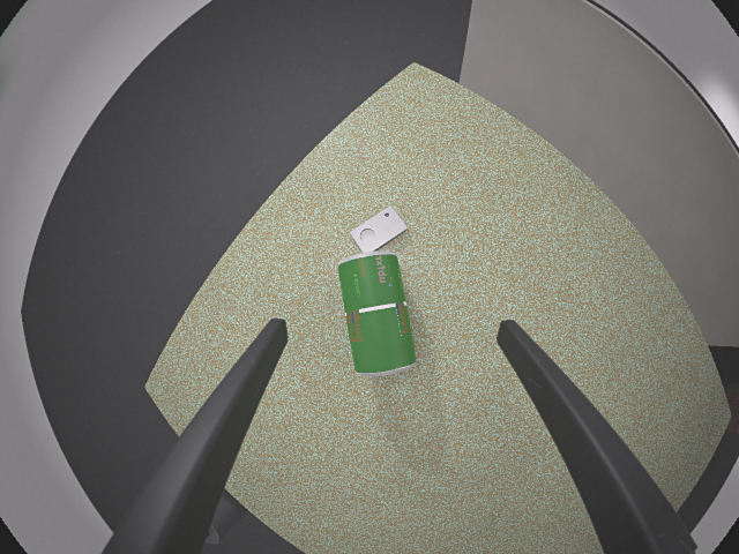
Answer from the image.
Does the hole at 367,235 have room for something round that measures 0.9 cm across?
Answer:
yes
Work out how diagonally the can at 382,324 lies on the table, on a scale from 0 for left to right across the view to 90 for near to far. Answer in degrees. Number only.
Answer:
80
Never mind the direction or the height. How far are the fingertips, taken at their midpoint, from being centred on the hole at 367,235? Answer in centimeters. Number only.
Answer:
10.9
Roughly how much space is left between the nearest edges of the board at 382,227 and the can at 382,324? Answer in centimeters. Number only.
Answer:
0.9
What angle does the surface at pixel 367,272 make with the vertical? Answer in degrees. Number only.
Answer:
87
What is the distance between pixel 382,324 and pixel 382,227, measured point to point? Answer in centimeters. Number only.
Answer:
12.7
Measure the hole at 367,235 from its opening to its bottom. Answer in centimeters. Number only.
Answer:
0.4
